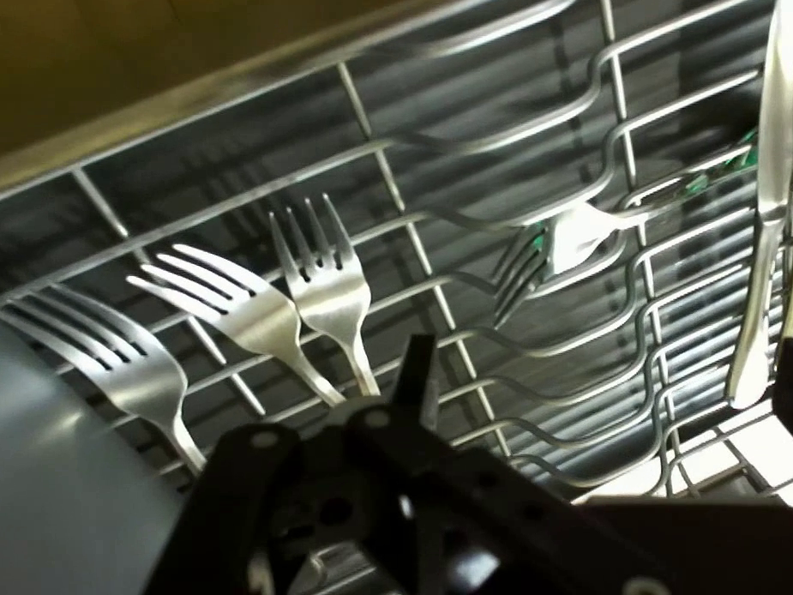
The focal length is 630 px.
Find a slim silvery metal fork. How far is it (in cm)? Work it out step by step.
Pixel: (326, 280)
Edge pixels: (299, 313), (368, 286)
Span in the image = sqrt((368 - 299)^2 + (313 - 286)^2) = 74 px
Real span ≈ 2.7 cm
Distance = focal length * real span / span in the image = 630 * 2.7 / 74 = 23.0 cm
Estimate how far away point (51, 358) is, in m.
0.215
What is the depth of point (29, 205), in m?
0.194
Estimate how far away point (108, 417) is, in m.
0.234
